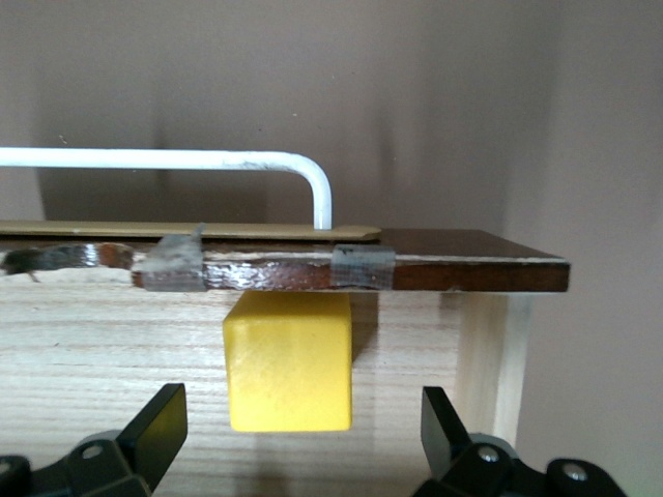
- fingertips to the yellow block: 0.025 metres
- forward reach from the gripper tips to the white handle: 0.008 metres
- pre-approach TCP alignment for the white handle: Left 0.118 metres, then up 0.098 metres
